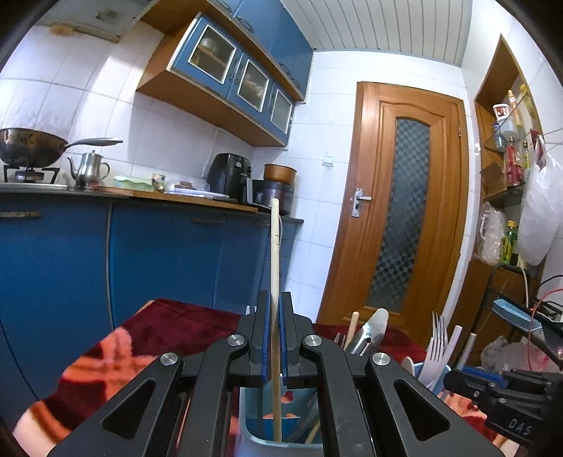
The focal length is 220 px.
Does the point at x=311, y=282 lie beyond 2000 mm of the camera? nope
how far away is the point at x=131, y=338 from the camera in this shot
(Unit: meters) approx. 0.235 m
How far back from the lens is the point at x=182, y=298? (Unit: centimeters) approx. 71.8 cm
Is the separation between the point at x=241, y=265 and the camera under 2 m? yep
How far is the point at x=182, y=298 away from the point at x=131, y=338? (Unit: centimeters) approx. 50.6 cm
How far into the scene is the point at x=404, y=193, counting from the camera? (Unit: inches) approx. 45.5 in
